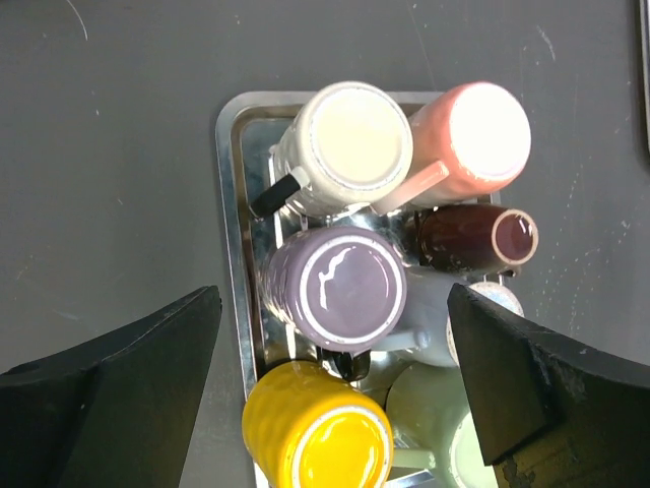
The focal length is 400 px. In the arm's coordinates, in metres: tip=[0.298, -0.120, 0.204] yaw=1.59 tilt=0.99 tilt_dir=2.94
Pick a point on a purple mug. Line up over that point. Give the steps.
Purple mug: pixel (340, 285)
Going straight down, the gripper lands at: (280, 288)
Gap right in the image ≈ 0.036 m
Gap up in the image ≈ 0.002 m
Image right, in the arm's axes = (cos(yaw), sin(yaw)) = (cos(1.59), sin(1.59)) = (-0.019, 1.000)
Image up, in the arm's axes = (-sin(yaw), cos(yaw)) = (-1.000, -0.019)
Move = gap right · image right + gap up · image up = 0.036 · (-0.019, 1.000) + 0.002 · (-1.000, -0.019) = (-0.003, 0.036) m
New position = tip + move = (0.298, -0.120) + (-0.003, 0.036) = (0.295, -0.084) m
Distance to move = √((-0.003)² + 0.036²) = 0.036 m
Lined up already (within 0.02 m)? 0.036 ≥ 0.02, so no
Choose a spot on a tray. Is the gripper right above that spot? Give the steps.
Tray: pixel (232, 183)
Going straight down, the gripper lands at: (280, 288)
Gap right in the image ≈ -0.029 m
Gap up in the image ≈ 0.082 m
Image right, in the arm's axes = (cos(yaw), sin(yaw)) = (cos(1.59), sin(1.59)) = (-0.019, 1.000)
Image up, in the arm's axes = (-sin(yaw), cos(yaw)) = (-1.000, -0.019)
Move = gap right · image right + gap up · image up = -0.029 · (-0.019, 1.000) + 0.082 · (-1.000, -0.019) = (-0.081, -0.031) m
New position = tip + move = (0.298, -0.120) + (-0.081, -0.031) = (0.217, -0.151) m
Distance to move = √((-0.081)² + (-0.031)²) = 0.087 m
Lined up (within 0.02 m)? 0.087 ≥ 0.02, so no
